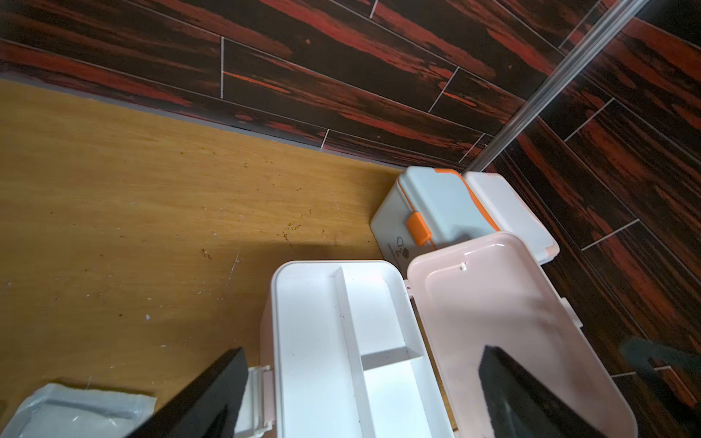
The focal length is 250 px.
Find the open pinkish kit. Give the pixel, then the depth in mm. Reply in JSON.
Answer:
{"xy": [315, 333], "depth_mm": 246}

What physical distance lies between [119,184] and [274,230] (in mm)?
223

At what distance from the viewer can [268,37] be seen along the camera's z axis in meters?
0.411

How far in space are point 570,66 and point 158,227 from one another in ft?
2.940

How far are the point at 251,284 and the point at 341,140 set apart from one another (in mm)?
393

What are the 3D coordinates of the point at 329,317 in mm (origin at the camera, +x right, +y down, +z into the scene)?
(-31, 94, 259)

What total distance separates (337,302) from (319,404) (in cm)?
8.8

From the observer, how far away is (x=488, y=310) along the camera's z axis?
307 millimetres

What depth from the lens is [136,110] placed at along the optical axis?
1.433 feet

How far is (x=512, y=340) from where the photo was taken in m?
0.289

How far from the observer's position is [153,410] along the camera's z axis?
246mm

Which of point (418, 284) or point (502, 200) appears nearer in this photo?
point (418, 284)

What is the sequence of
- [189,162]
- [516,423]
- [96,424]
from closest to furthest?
[516,423], [96,424], [189,162]

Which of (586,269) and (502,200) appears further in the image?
(586,269)

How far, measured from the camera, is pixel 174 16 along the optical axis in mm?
365

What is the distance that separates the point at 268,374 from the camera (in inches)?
7.97

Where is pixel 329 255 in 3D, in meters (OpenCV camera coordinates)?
(-0.052, 0.057, 0.443)

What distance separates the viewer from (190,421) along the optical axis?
68 millimetres
